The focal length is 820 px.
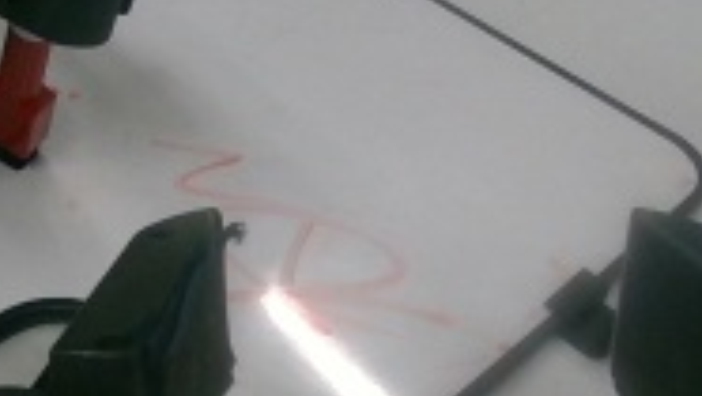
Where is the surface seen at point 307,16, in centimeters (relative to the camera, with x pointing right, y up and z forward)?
(-1.4, 6.0, 27.7)

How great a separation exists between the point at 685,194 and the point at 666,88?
0.176 feet

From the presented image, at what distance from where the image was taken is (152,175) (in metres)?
0.218

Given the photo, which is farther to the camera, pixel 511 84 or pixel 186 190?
pixel 511 84

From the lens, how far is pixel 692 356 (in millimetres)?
85

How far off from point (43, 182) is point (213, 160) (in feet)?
0.145

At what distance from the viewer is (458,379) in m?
0.179

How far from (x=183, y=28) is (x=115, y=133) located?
0.054m

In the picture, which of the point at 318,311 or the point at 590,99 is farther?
the point at 590,99

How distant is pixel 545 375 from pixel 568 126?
0.088 m

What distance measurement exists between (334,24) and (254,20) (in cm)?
2.6

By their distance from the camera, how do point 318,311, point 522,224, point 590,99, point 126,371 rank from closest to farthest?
point 126,371, point 318,311, point 522,224, point 590,99

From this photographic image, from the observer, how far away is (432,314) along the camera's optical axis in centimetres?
19.1

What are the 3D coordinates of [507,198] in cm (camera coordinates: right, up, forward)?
(4.2, 0.0, 22.1)

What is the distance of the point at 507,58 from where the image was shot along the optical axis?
0.880 feet

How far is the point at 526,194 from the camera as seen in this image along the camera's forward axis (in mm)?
222

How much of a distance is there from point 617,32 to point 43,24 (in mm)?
198

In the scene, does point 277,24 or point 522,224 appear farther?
point 277,24

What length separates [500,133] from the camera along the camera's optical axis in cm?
24.0

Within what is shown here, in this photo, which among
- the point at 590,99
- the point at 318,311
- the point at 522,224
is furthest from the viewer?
the point at 590,99

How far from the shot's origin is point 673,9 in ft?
0.991

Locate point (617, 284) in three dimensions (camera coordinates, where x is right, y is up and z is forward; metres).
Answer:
(0.066, -0.022, 0.203)

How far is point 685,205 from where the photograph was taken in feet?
0.729
